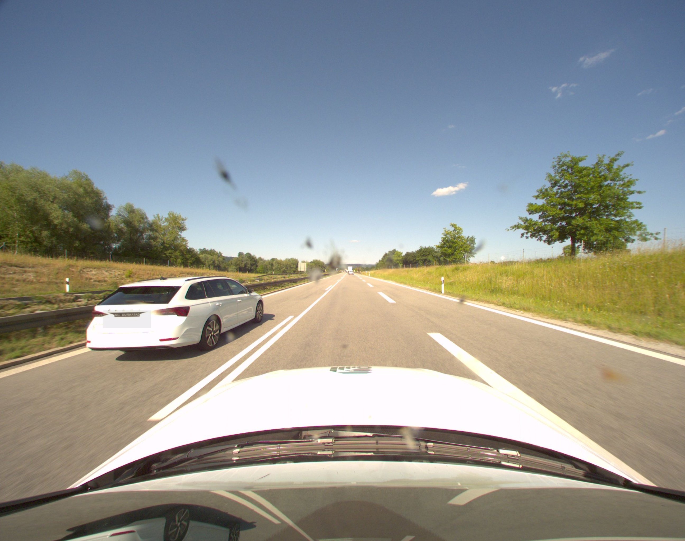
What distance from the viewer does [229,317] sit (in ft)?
18.9

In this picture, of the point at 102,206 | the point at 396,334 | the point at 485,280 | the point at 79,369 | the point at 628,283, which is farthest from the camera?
the point at 102,206

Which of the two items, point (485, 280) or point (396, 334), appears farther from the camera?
point (485, 280)

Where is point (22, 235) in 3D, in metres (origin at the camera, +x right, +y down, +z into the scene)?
(-39.74, -4.00, 31.34)

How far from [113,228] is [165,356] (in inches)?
2021

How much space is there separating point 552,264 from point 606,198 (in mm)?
5047

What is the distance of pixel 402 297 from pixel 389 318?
21.0 feet

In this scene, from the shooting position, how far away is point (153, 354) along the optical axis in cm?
358

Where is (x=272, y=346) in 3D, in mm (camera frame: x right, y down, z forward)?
(-1513, 1554, 5182)

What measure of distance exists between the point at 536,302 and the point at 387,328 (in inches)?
367

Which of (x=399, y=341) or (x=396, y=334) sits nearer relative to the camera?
(x=399, y=341)

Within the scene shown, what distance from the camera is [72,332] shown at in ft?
8.62

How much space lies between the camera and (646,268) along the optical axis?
10509mm

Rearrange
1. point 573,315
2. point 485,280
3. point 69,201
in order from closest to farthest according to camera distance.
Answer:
point 573,315, point 485,280, point 69,201

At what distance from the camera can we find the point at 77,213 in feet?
125

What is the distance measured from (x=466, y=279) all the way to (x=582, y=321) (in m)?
14.5

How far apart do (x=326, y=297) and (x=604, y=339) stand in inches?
441

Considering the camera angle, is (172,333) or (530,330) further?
(530,330)

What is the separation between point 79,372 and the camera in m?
2.60

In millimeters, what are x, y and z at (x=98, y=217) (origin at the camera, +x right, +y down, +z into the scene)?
(-39971, -8233, 41232)

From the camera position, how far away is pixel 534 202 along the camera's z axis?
862 inches

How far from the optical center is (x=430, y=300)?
12.6 metres

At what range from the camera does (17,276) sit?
67.7 feet
